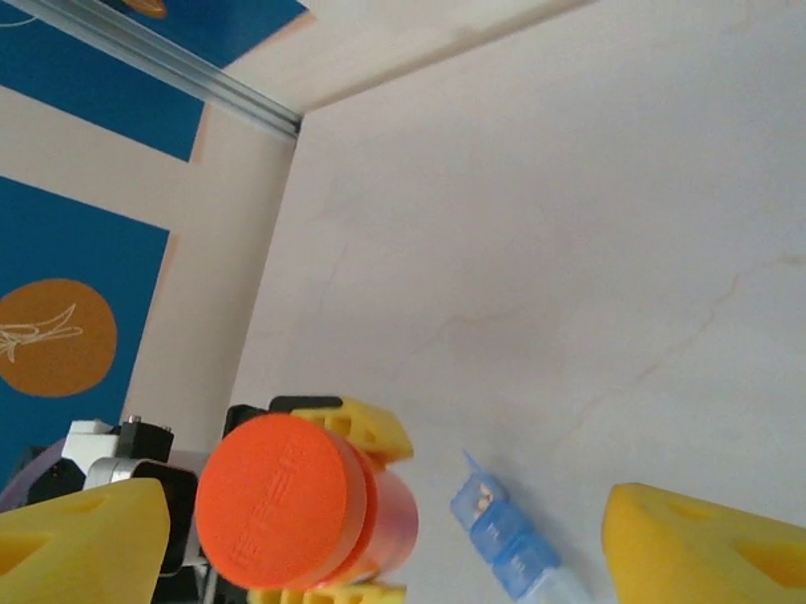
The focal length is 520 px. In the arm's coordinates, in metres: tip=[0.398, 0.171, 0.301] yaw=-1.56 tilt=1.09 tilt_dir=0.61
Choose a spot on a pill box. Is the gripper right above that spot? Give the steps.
Pill box: pixel (514, 546)
Spot straight below the gripper: (784, 512)
Error right in the picture ≈ -0.160 m
Error up in the picture ≈ -0.023 m
Picture right, in the arm's axes = (cos(yaw), sin(yaw)) = (cos(-1.56), sin(-1.56)) = (0.011, -1.000)
Picture up, in the arm's axes = (-sin(yaw), cos(yaw)) = (1.000, 0.011)
Move = error right × picture right + error up × picture up = -0.160 × (0.011, -1.000) + (-0.023) × (1.000, 0.011) = (-0.025, 0.160) m
New position = tip + move = (0.398, 0.171) + (-0.025, 0.160) = (0.373, 0.331) m
Length of the move = √((-0.025)² + 0.160²) = 0.162 m
Lined up (within 0.02 m)? 0.162 ≥ 0.02, so no
